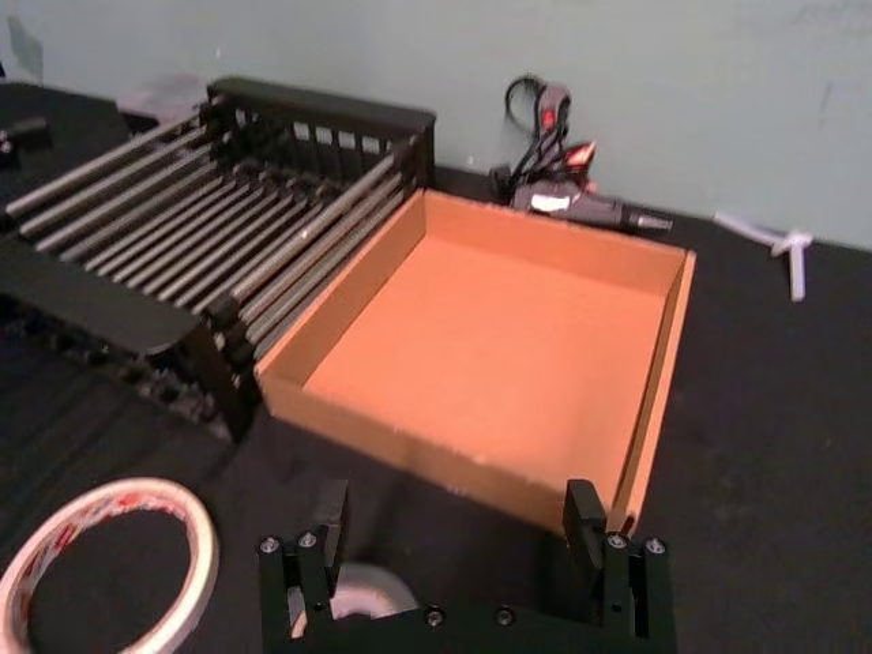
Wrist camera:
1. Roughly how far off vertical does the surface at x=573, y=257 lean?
4 deg
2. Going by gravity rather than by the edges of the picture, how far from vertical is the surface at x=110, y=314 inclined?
88 deg
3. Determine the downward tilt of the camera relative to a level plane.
44 deg
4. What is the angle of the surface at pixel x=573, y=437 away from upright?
89 deg
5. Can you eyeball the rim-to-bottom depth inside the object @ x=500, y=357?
37 mm
